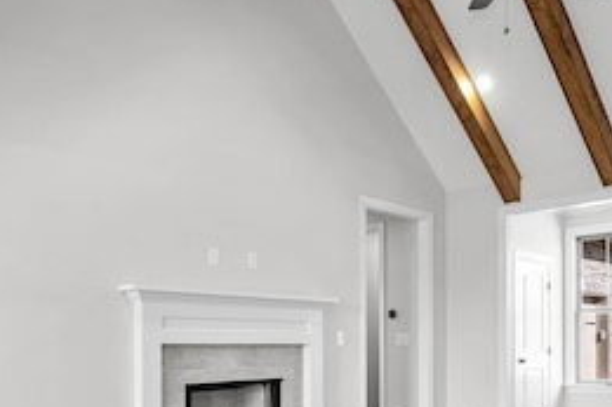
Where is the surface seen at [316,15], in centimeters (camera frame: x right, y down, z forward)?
(13, -160, 668)

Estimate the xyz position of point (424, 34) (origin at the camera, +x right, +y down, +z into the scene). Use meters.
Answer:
(1.05, -1.41, 6.41)

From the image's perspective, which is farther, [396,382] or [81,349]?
[396,382]

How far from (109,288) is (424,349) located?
359cm

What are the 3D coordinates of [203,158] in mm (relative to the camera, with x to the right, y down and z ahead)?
(-738, -300, 5667)

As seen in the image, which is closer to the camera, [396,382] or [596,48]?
[596,48]

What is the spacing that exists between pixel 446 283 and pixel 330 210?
1.88 metres

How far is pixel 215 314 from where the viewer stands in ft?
18.0

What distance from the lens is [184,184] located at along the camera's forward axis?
5529 mm

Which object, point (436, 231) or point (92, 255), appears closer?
point (92, 255)

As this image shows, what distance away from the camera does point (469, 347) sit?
23.8 feet

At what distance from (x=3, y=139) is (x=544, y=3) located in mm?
3879

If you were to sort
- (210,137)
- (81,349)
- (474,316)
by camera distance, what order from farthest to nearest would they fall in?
1. (474,316)
2. (210,137)
3. (81,349)

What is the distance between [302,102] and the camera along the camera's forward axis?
6.43 meters

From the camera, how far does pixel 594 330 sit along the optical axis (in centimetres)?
823

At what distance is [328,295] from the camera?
6.33 m

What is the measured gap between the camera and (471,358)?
7.21m

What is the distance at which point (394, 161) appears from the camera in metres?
7.21

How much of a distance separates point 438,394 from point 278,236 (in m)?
2.68

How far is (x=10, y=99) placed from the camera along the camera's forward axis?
4.80 meters

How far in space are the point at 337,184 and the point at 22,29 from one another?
109 inches

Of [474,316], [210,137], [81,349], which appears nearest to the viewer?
[81,349]

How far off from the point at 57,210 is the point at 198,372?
60.3 inches
